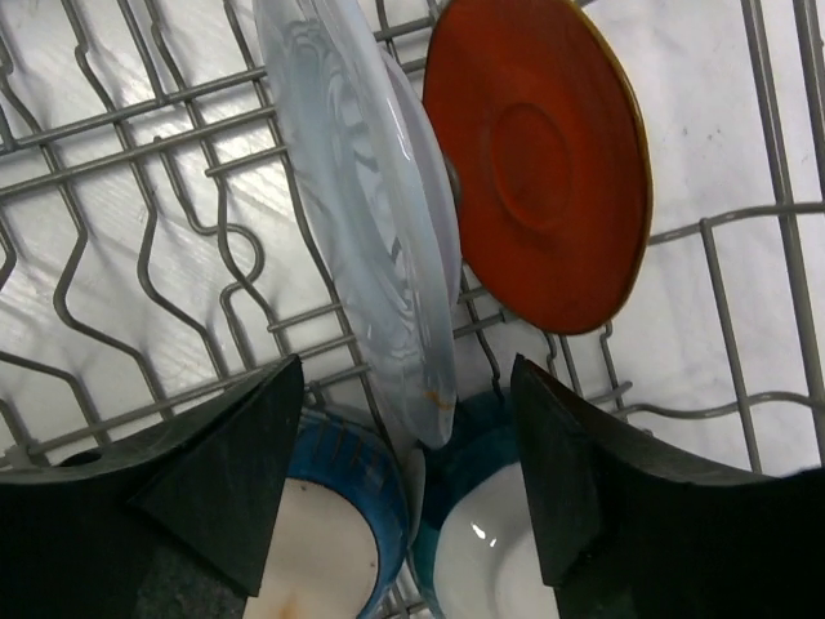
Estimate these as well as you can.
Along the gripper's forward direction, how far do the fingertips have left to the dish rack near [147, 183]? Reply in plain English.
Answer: The remaining forward travel before the fingers are even with the dish rack near [147, 183] is 3.6 in.
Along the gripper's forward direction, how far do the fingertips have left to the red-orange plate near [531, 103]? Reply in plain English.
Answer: The remaining forward travel before the fingers are even with the red-orange plate near [531, 103] is 2.8 in.
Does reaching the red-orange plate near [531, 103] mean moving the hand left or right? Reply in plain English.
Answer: In this image, the red-orange plate near [531, 103] sits on the gripper's right.
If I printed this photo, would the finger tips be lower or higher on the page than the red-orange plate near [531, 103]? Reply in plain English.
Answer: The finger tips are lower in the photo.
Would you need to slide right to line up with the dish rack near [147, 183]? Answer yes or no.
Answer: no
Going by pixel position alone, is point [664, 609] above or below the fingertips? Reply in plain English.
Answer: Point [664, 609] appears below the fingertips in the photo.
